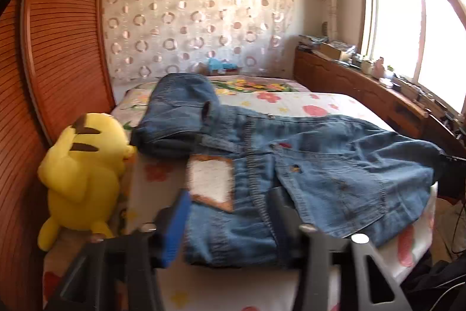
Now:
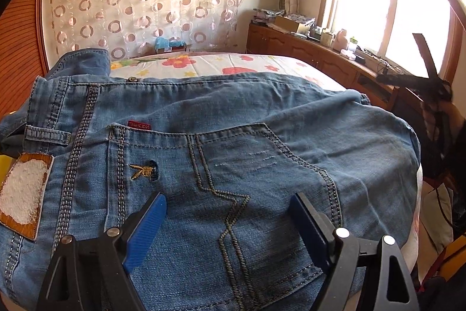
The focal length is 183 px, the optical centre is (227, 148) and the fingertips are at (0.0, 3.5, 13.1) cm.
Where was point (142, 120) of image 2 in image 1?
[285, 142]
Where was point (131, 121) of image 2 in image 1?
[281, 142]
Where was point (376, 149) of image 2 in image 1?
[403, 168]
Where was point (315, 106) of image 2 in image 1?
[370, 139]
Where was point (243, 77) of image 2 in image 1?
[331, 118]
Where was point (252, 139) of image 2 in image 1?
[339, 161]
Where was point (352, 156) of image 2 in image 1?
[390, 170]
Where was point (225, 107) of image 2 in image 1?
[325, 138]
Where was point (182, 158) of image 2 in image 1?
[310, 165]
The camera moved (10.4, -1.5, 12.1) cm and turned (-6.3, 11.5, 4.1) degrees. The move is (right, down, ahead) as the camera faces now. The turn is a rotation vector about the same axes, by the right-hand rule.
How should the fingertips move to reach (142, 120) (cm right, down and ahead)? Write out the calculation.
Same point in image 1: (285, 142)
Lens distortion: too large to triangulate
Depth by eye ≈ 15.1 cm
Right of the camera ≈ -7.7 cm
Down from the camera ≈ -2.5 cm
From the fingertips = (right, down, depth) - fingertips = (-7.7, -2.5, 15.1) - (0.0, 3.5, 13.1) = (-7.7, -6.0, 2.0) cm
Between the fingers? no
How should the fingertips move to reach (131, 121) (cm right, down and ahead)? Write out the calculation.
Same point in image 1: (281, 142)
Lens distortion: too large to triangulate
Depth by eye ≈ 14.4 cm
Right of the camera ≈ -8.5 cm
Down from the camera ≈ -2.3 cm
From the fingertips = (right, down, depth) - fingertips = (-8.5, -2.3, 14.4) - (0.0, 3.5, 13.1) = (-8.5, -5.8, 1.3) cm
Between the fingers? no
